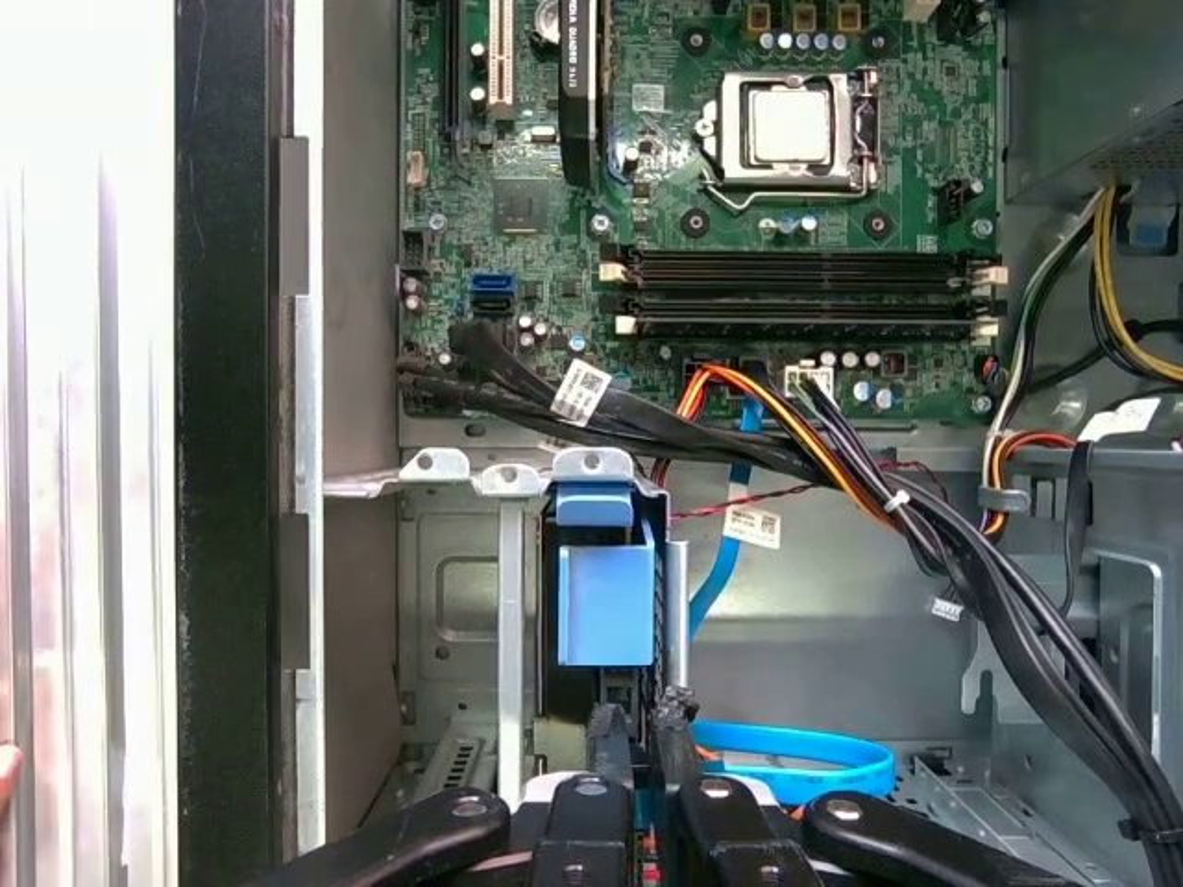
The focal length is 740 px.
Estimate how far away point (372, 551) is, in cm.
27.4
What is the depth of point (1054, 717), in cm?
19.6
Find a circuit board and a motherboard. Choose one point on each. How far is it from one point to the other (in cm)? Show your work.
Circuit board: at (490, 207), depth: about 29.6 cm
Motherboard: at (658, 185), depth: about 29.7 cm
Difference across the image: about 6.9 cm
Depth difference = 29.7 - 29.6 = 0.1 cm
Distance = sqrt(difference across the image^2 + depth difference^2) = sqrt(6.9^2 + 0.1^2) = 6.9 cm
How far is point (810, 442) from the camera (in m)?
0.247
